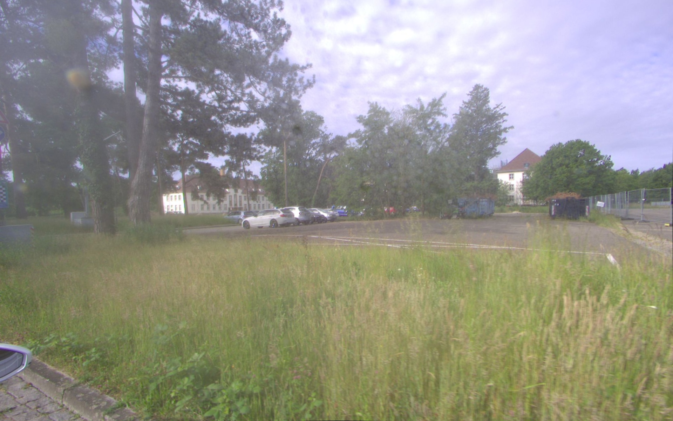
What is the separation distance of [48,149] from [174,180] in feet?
154

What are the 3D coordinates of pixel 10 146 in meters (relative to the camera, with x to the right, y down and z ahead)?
(-25.34, -5.24, 26.72)

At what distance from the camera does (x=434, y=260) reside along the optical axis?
5740mm

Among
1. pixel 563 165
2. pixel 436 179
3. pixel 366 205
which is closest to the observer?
pixel 436 179

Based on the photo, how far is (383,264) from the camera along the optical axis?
482 centimetres

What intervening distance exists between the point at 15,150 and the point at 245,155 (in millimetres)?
24116

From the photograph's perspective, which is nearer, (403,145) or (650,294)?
(650,294)

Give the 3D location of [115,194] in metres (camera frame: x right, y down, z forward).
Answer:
(-8.94, -0.89, 13.88)

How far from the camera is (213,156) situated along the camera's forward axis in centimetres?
1791

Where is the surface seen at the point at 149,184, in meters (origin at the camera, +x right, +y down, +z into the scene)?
(-7.64, -1.25, 13.99)

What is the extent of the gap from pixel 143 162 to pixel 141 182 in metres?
0.78

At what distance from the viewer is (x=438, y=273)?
4852 mm

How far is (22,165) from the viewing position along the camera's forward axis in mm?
26487

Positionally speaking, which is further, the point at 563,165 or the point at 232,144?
the point at 563,165

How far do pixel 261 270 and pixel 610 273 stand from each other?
4653mm

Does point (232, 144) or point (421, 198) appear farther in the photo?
point (421, 198)

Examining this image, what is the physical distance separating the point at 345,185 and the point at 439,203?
827 cm

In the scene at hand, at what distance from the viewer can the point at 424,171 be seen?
91.3 feet

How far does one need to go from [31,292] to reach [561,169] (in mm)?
76056

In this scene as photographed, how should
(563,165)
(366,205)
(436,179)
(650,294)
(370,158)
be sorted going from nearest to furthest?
(650,294) < (436,179) < (370,158) < (366,205) < (563,165)

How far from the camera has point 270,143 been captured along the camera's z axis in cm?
1880

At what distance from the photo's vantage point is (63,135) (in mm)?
34534

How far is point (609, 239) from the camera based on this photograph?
13.0 metres
